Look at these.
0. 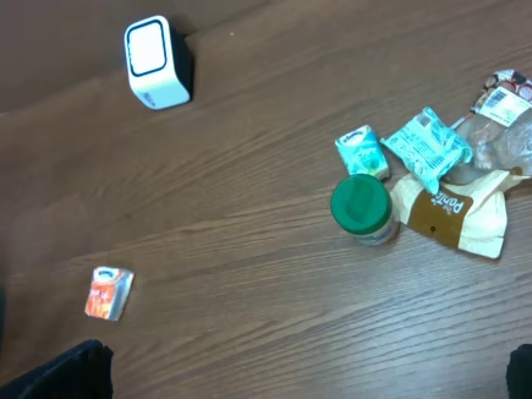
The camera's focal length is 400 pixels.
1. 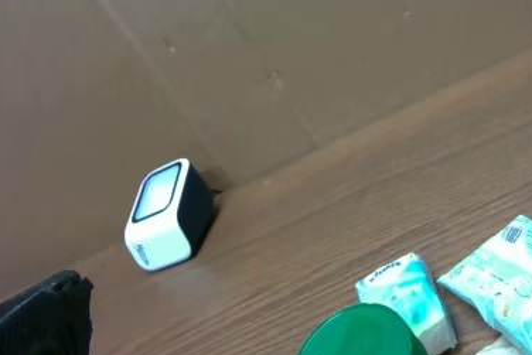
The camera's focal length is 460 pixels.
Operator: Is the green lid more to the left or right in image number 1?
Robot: right
